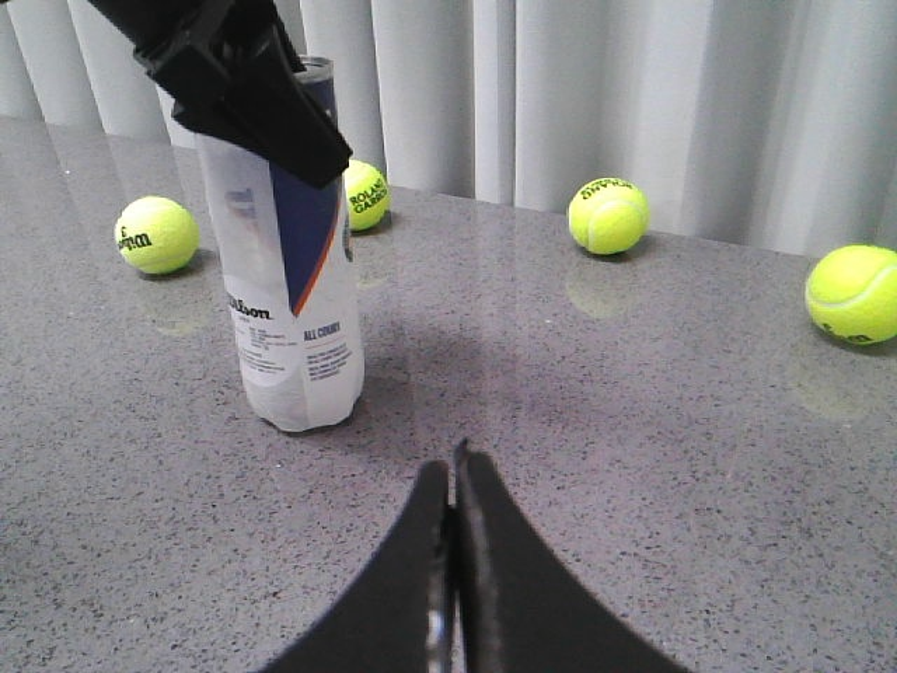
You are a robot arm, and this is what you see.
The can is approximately 0.07 m in width.
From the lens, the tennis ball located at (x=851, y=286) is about 0.47 m away.
